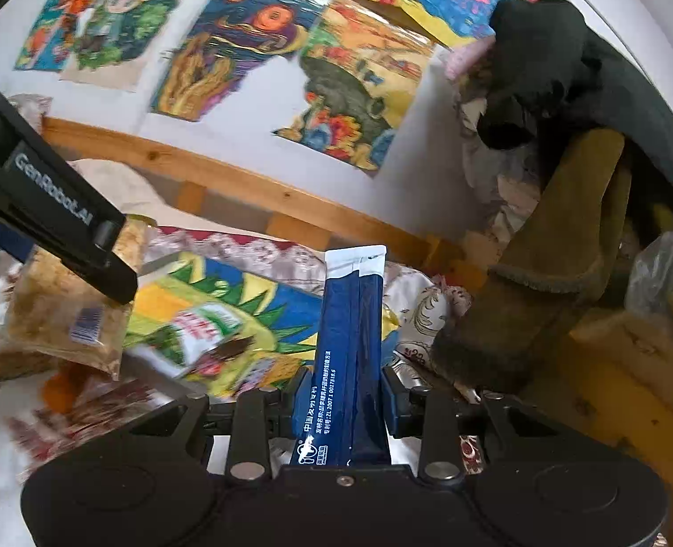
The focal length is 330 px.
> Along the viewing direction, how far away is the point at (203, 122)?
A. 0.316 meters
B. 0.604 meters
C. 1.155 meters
B.
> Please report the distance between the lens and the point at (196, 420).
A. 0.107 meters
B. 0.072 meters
B.
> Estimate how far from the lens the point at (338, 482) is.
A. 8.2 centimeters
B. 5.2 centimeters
B.
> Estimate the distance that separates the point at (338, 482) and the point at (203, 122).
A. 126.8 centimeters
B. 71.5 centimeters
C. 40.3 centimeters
B.
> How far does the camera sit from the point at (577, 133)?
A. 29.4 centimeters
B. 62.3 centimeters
A.
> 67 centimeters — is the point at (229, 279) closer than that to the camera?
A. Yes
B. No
A.
